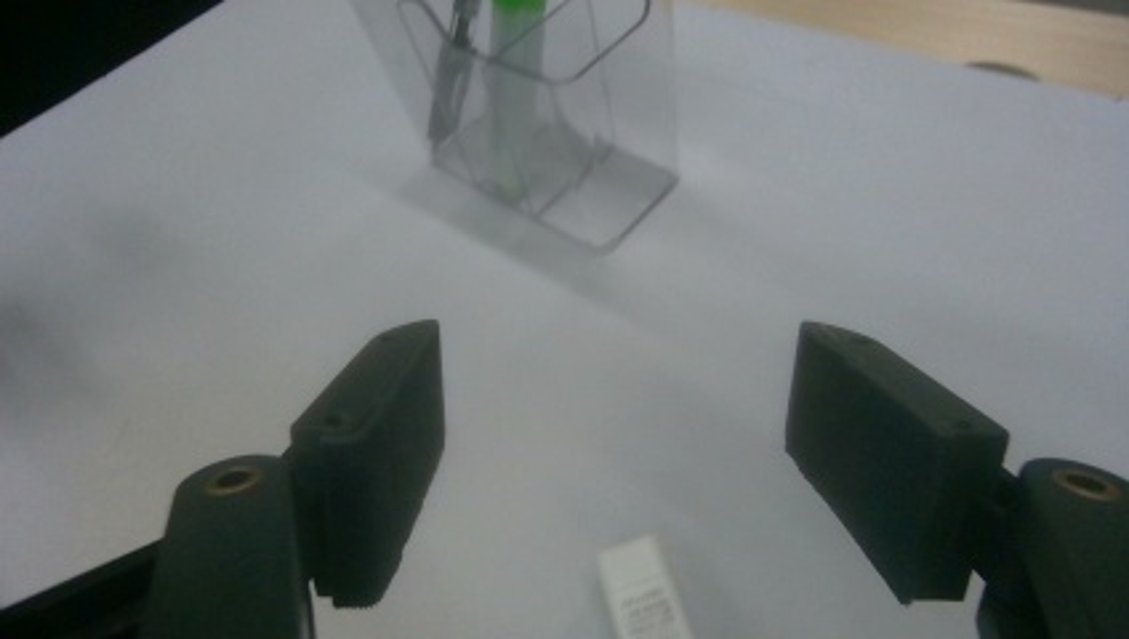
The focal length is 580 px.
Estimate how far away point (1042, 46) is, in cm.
30.5
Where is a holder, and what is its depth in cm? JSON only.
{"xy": [587, 161], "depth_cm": 21.3}
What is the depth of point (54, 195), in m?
0.368
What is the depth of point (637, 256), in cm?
25.1
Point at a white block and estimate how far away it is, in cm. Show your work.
Pixel: (640, 595)
Opposite edges: (608, 606), (674, 584)
Size in pixels = sqrt((674 - 608)^2 + (606 - 584)^2) = 70 px
True size ≈ 1.9 cm
Depth = focal length * true size / size in pixels = 580 * 1.9 / 70 = 15.7 cm
